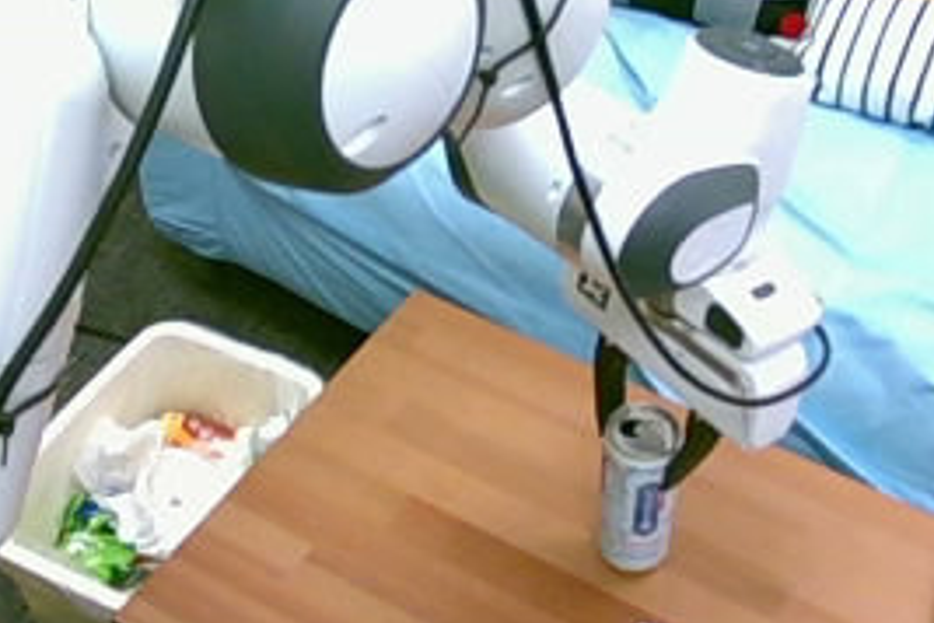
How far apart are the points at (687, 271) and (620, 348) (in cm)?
21.2
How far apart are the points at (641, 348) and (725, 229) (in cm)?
18.8
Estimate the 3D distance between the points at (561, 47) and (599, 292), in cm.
42.2
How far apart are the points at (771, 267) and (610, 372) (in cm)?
17.1
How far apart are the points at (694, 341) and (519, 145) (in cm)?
20.5
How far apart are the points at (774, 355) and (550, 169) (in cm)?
20.3
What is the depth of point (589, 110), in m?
0.80
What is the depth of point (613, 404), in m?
1.05
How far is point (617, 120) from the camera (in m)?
0.80
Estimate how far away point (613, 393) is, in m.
1.04
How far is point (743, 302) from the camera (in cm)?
86.8
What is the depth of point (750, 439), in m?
0.91
